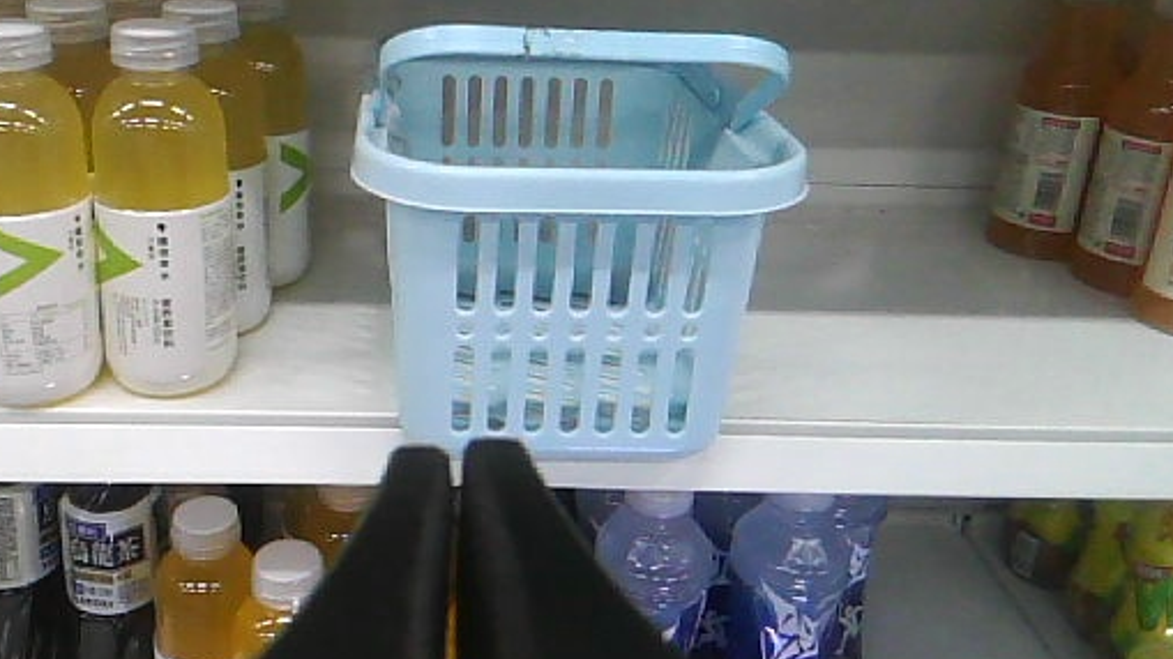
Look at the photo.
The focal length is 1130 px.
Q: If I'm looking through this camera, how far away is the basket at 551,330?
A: Roughly 499 mm.
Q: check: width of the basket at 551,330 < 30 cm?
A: yep
